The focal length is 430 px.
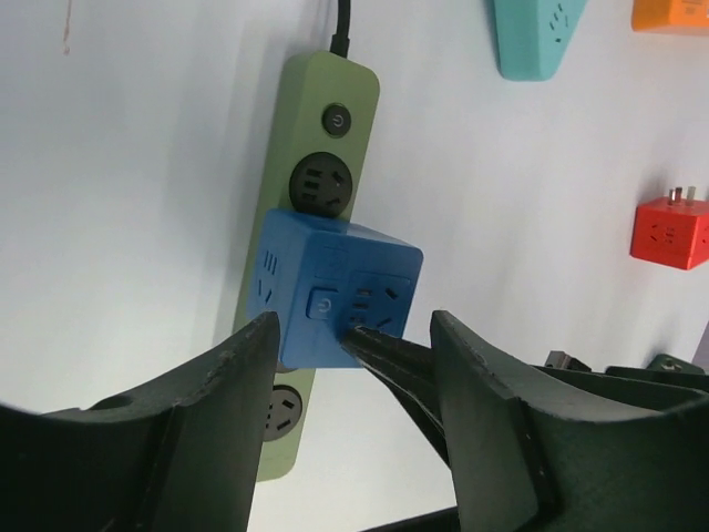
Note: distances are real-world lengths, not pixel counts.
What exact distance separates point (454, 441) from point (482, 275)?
255mm

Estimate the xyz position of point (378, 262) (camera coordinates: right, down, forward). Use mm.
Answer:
(8, 1, 181)

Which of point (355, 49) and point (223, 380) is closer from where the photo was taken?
point (223, 380)

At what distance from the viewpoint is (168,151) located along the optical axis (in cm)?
20.8

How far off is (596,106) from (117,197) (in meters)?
0.377

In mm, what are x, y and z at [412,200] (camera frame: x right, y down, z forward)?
(37, -40, 294)

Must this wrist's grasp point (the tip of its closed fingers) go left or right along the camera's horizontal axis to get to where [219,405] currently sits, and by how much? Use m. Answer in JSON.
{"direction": "left", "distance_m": 0.025}

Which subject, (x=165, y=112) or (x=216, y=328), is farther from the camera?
(x=216, y=328)

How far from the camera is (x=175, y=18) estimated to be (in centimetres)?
19.5

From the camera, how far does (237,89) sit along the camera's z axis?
217 mm

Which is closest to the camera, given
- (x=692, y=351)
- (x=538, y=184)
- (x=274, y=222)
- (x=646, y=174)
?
(x=274, y=222)

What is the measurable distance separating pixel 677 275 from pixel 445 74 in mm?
479

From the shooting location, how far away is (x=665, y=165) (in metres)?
0.467

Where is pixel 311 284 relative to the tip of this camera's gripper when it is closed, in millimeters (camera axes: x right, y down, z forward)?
(-16, -8, 20)

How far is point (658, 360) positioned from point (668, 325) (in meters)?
0.051

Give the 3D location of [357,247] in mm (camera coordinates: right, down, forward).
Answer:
(0, -5, 175)

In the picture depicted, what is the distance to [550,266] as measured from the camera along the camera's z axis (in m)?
0.401

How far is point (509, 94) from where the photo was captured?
0.316 m

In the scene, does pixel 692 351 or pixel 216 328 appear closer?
pixel 216 328

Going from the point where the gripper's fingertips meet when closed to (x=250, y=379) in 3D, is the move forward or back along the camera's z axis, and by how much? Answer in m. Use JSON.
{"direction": "back", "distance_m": 0.041}

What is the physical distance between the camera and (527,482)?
65 mm

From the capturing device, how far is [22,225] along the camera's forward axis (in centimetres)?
18.5

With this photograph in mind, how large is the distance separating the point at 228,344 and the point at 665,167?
1.723 ft

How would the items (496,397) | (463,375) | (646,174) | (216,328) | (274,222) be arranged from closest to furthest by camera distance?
(496,397) < (463,375) < (274,222) < (216,328) < (646,174)

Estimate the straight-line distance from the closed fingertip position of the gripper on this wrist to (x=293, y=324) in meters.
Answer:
0.032

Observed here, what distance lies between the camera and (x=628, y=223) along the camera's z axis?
1.505 feet

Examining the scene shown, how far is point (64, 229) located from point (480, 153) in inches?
10.24
